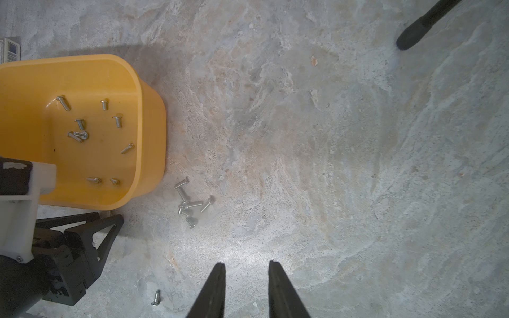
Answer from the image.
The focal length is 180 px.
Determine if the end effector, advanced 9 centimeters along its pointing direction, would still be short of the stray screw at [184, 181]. Yes.
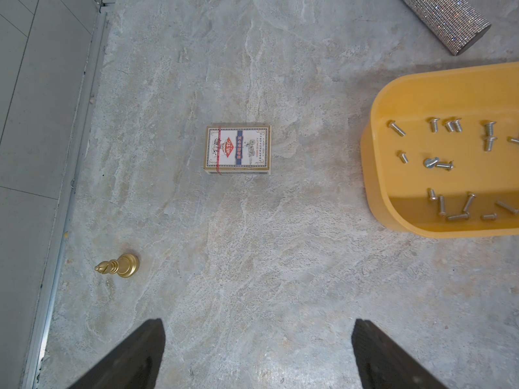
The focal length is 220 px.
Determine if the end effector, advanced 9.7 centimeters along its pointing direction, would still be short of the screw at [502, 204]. Yes.
